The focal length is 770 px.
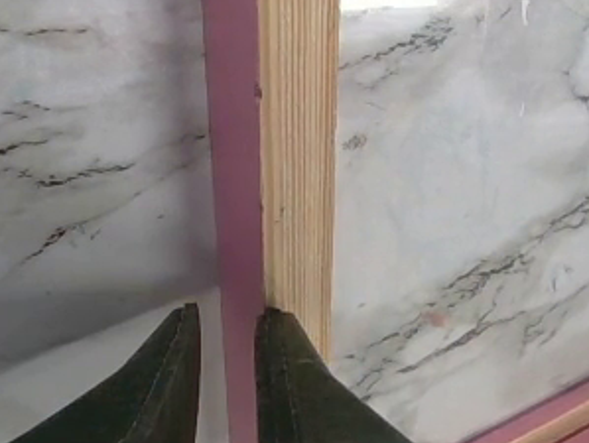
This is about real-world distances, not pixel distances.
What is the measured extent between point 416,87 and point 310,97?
42mm

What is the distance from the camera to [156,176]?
0.14 metres

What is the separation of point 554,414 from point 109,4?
216 millimetres

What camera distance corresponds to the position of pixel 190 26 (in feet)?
0.44

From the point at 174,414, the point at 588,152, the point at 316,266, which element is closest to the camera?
the point at 174,414

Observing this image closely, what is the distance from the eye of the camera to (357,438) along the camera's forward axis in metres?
0.09

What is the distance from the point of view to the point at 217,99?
14.0cm

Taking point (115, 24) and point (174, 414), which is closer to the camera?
point (174, 414)

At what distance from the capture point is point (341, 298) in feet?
0.62

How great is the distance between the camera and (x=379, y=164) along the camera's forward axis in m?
0.17

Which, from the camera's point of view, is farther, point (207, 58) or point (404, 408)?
point (404, 408)

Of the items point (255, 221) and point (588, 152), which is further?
point (588, 152)

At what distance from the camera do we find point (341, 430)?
87 millimetres

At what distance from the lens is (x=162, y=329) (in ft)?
0.42

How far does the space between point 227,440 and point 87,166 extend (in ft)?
0.28

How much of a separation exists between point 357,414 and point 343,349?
0.344 feet

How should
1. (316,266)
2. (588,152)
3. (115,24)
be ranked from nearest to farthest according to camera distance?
(115,24)
(316,266)
(588,152)

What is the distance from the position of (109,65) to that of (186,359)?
0.05m

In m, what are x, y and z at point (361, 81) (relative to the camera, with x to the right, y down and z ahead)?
(0.014, -0.029, 0.161)

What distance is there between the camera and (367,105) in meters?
0.17

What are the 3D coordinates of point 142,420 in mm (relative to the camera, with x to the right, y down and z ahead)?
(-18, 23, 89)

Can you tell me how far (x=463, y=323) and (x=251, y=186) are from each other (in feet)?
0.34

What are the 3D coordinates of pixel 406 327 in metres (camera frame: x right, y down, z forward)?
(0.030, 0.028, 0.207)
